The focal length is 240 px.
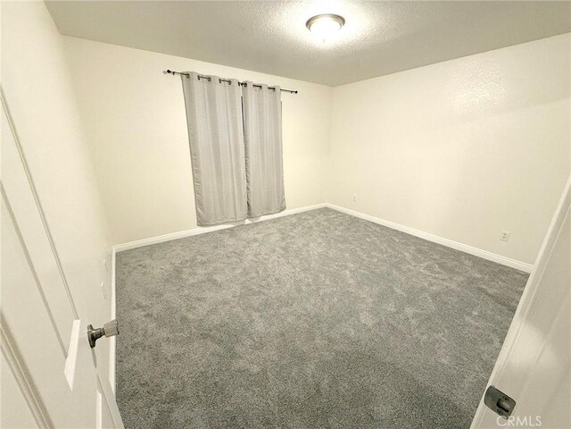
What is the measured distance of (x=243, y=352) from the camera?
1532mm

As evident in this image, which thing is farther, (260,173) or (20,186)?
(260,173)

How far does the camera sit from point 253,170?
140 inches

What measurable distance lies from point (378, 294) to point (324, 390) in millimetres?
1051

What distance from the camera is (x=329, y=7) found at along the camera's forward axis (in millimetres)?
1663

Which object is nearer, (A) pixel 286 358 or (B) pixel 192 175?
(A) pixel 286 358

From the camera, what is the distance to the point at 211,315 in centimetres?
185

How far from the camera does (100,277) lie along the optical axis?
5.45 feet

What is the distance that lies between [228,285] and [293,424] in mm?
1272

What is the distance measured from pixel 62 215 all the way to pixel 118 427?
84cm

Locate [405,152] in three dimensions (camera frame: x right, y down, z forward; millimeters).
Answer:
(1692, -874, 3342)

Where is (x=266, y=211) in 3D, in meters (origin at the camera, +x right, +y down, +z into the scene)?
(-0.32, -0.05, 3.90)

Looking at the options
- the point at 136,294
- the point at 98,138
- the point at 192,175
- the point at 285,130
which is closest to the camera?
the point at 136,294

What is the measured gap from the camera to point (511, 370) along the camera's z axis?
508mm

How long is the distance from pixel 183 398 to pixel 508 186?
3.42 m

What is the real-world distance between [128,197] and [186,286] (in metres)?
1.41

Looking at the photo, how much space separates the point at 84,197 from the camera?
1.65 meters

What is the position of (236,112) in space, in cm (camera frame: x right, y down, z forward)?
(-65, -136, 315)

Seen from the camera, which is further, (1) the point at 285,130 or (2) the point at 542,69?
(1) the point at 285,130

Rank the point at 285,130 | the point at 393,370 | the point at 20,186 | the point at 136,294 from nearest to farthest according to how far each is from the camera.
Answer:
1. the point at 20,186
2. the point at 393,370
3. the point at 136,294
4. the point at 285,130

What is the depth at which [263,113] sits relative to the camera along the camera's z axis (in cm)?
341

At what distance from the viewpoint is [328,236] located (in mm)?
3383

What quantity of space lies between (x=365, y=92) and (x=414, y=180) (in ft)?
5.12
